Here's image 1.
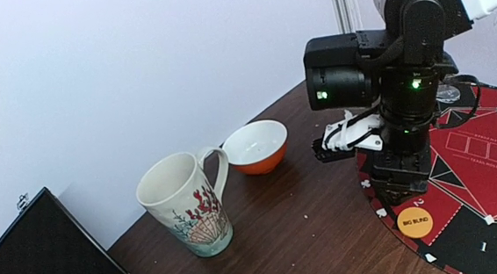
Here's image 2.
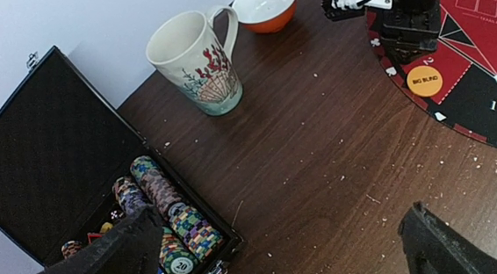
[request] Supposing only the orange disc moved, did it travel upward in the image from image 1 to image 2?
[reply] yes
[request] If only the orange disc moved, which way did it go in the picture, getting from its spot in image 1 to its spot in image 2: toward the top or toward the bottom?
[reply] toward the top
